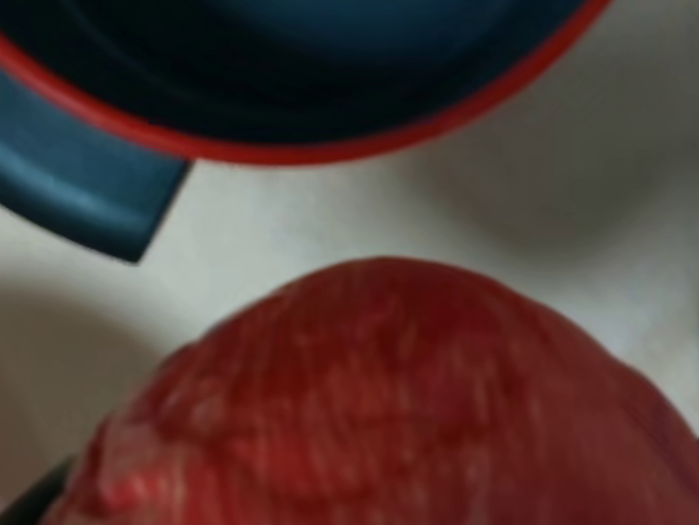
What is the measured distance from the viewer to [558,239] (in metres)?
0.238

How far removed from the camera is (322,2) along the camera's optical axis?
0.732 ft

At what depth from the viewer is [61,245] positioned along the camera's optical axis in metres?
0.229

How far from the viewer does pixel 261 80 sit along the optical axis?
0.223m

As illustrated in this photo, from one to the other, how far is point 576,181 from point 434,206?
0.038 m

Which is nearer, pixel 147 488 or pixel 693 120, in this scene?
pixel 147 488

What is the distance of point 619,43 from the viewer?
0.761 ft

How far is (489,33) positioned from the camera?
8.73 inches

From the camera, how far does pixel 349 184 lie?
23.0cm

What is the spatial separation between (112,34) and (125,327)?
72 mm

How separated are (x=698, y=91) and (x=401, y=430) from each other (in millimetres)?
190

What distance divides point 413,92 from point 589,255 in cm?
6.5

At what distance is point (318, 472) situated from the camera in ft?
0.235

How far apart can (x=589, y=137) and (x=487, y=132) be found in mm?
27

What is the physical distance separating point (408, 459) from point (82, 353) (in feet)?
0.577

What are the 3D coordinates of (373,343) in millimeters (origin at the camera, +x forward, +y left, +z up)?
(86, -2, -8)

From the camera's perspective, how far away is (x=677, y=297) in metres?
0.242

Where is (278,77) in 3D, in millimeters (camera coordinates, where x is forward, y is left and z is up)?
(224, 18, 45)

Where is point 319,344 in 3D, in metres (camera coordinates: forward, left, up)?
(0.087, 0.003, -0.008)

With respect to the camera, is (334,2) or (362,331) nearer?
(362,331)

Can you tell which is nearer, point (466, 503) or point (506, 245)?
point (466, 503)
